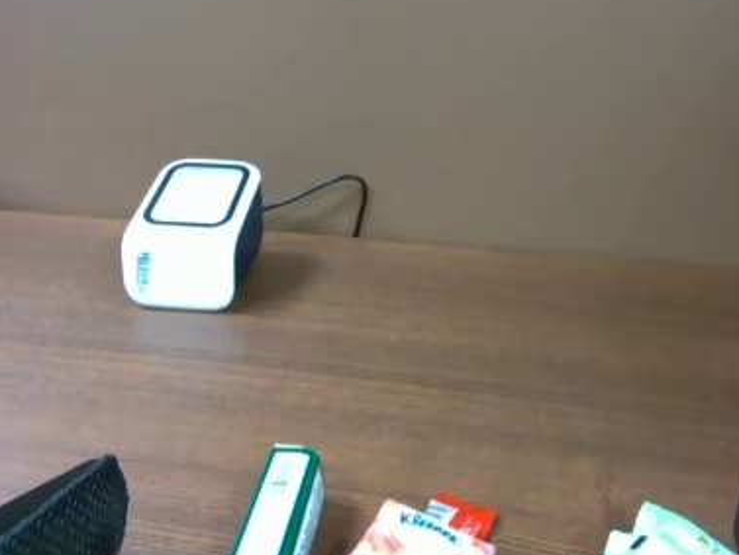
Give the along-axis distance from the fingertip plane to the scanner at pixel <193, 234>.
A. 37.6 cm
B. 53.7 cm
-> A
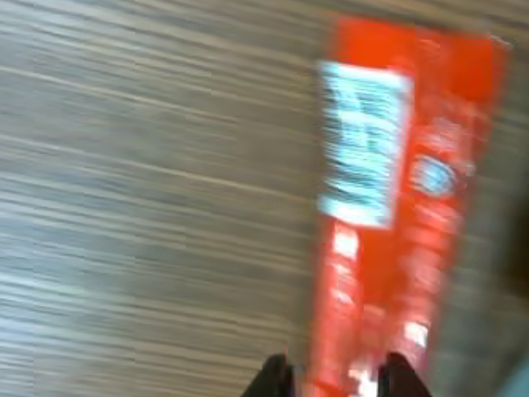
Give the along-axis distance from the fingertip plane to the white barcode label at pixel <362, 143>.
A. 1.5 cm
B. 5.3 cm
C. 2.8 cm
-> C
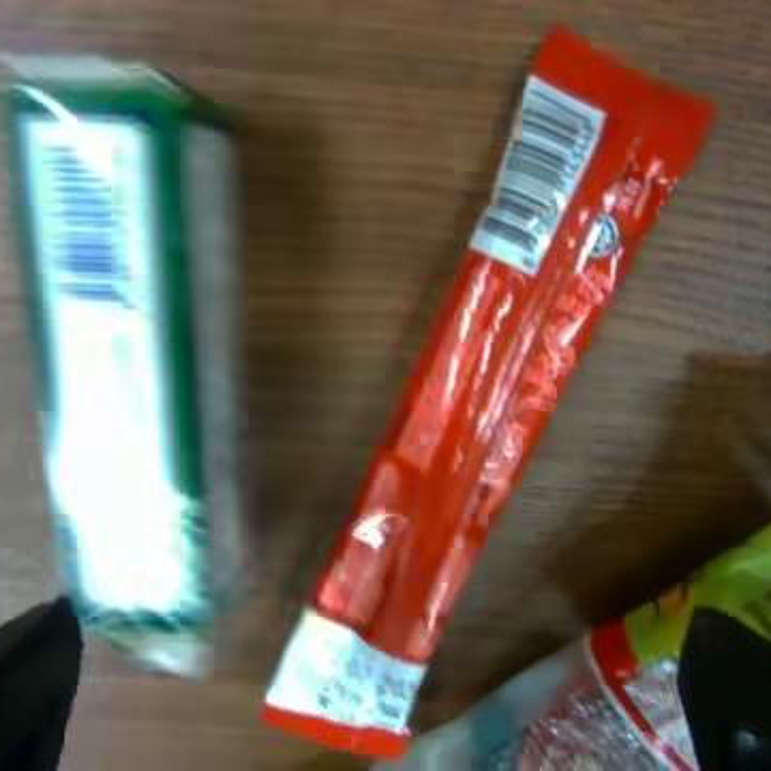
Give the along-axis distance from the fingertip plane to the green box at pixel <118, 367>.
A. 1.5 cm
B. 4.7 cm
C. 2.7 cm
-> C
